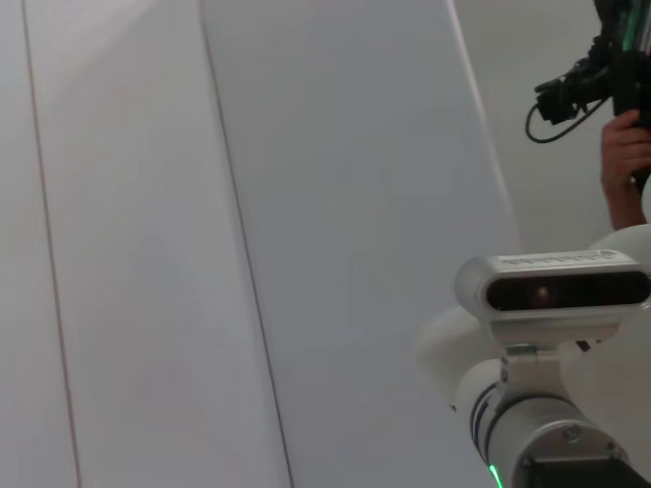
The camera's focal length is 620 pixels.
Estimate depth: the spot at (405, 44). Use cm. 91.5 centimetres.
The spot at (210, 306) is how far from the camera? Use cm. 84.1 centimetres.
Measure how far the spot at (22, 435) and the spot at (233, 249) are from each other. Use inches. 18.2 inches.
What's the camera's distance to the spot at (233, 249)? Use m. 0.943 metres.
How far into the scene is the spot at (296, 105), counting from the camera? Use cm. 96.8 centimetres.
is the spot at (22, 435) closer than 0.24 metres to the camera No.
